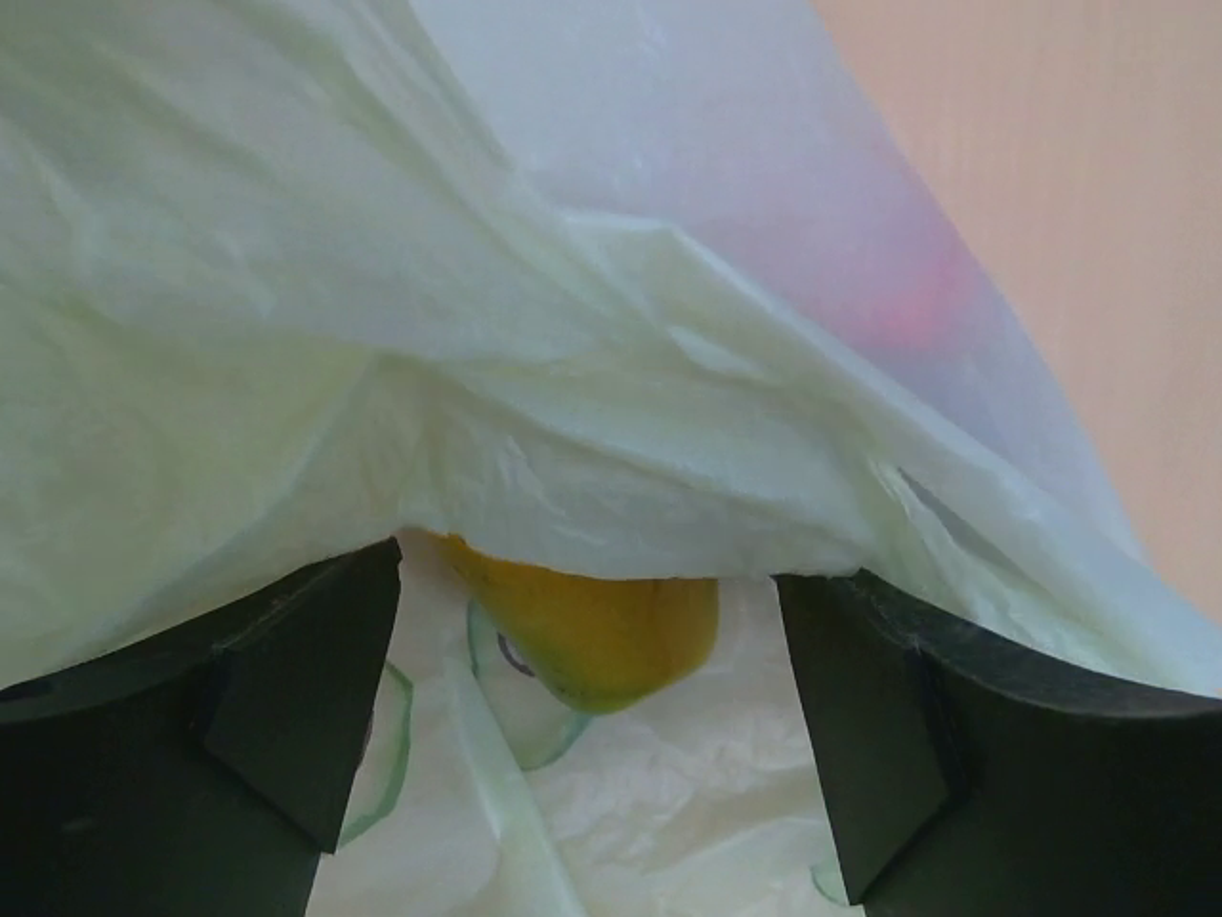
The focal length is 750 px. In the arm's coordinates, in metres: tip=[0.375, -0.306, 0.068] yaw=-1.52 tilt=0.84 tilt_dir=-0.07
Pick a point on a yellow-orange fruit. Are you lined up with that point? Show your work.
Yellow-orange fruit: at (602, 633)
Where the gripper would land if lowered straight down: (584, 545)
Gap right in the image ~ 0.004 m
Gap up in the image ~ -0.021 m
Image right, in the arm's axes = (cos(yaw), sin(yaw)) = (cos(-1.52), sin(-1.52)) = (0.051, -0.999)
Image up, in the arm's axes = (-sin(yaw), cos(yaw)) = (0.999, 0.051)
Move = gap right * image right + gap up * image up = 0.004 * (0.051, -0.999) + (-0.021) * (0.999, 0.051) = (-0.021, -0.005) m
Target = tip + move = (0.375, -0.306) + (-0.021, -0.005) = (0.354, -0.311) m
Distance to move = sqrt((-0.021)**2 + (-0.005)**2) = 0.022 m
Lined up (within 0.02 m)? 0.022 >= 0.02, so no
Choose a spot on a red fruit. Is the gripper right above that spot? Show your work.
Red fruit: at (921, 308)
Where the gripper would land if lowered straight down: (584, 545)
Gap right in the image ~ 0.094 m
Gap up in the image ~ 0.056 m
Image right, in the arm's axes = (cos(yaw), sin(yaw)) = (cos(-1.52), sin(-1.52)) = (0.051, -0.999)
Image up, in the arm's axes = (-sin(yaw), cos(yaw)) = (0.999, 0.051)
Move = gap right * image right + gap up * image up = 0.094 * (0.051, -0.999) + 0.056 * (0.999, 0.051) = (0.061, -0.091) m
Target = tip + move = (0.375, -0.306) + (0.061, -0.091) = (0.436, -0.397) m
Distance to move = sqrt(0.061**2 + (-0.091)**2) = 0.110 m
Lined up (within 0.02 m)? 0.110 >= 0.02, so no
